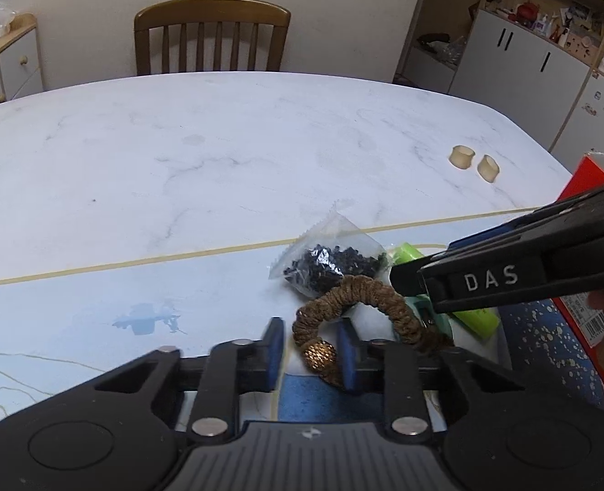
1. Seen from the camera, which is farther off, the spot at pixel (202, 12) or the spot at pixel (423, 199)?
spot at pixel (202, 12)
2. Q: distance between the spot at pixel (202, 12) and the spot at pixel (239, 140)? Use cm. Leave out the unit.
76.4
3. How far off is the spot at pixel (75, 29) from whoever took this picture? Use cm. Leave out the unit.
68.2
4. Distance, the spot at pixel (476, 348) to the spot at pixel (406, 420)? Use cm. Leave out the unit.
15.3
